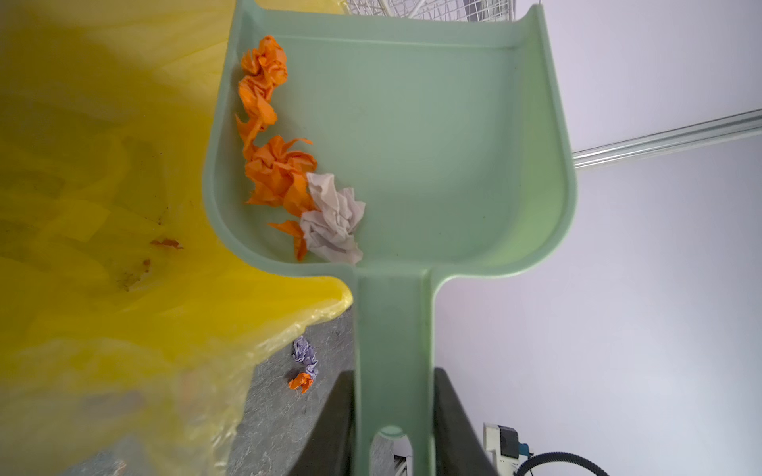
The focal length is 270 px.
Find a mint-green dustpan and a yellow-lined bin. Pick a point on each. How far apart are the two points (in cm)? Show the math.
Mint-green dustpan: pixel (433, 143), depth ≈ 13.3 cm
Yellow-lined bin: pixel (104, 207), depth ≈ 25.0 cm
Gap across the image ≈ 28.7 cm
Depth gap = 25.0 - 13.3 = 11.7 cm
Straight-line distance = √(gap across the image² + depth gap²) = √(28.7² + 11.7²) = 31.0 cm
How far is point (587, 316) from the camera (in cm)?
65.9
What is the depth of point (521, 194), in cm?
12.7
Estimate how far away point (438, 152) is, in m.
0.133
